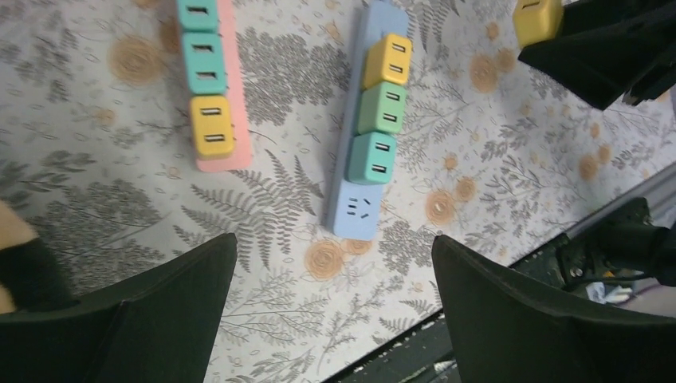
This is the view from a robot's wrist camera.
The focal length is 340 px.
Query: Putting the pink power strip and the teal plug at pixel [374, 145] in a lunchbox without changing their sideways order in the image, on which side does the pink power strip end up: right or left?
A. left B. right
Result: A. left
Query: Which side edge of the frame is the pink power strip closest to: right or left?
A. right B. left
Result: B. left
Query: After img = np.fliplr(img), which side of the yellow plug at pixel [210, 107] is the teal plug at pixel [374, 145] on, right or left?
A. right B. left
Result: B. left
